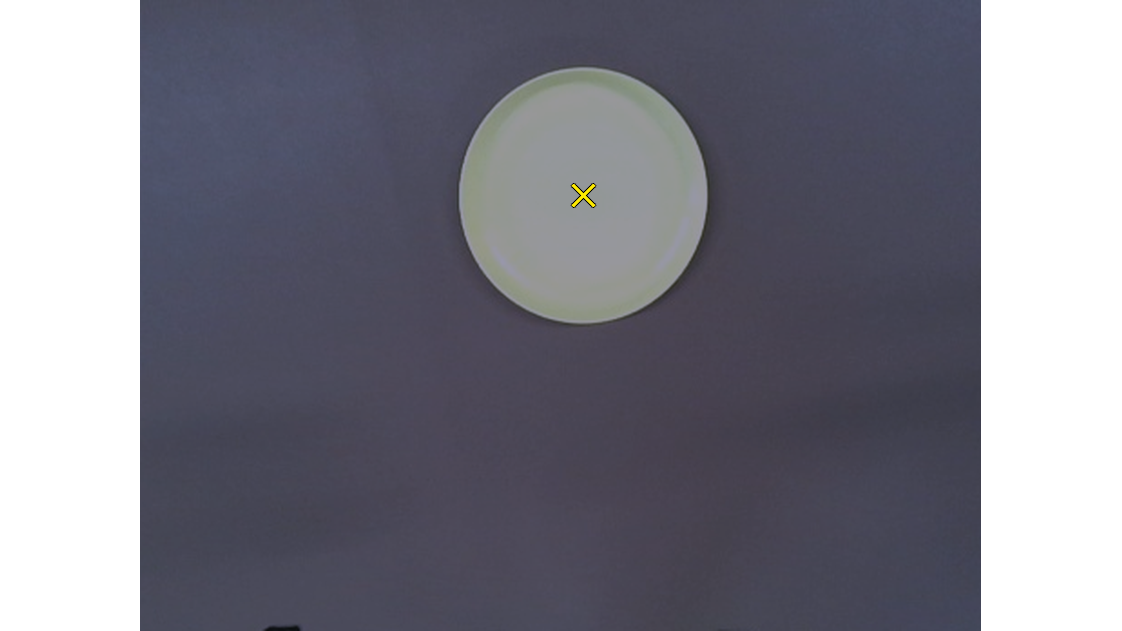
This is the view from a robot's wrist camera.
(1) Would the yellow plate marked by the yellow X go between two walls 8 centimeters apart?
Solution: no
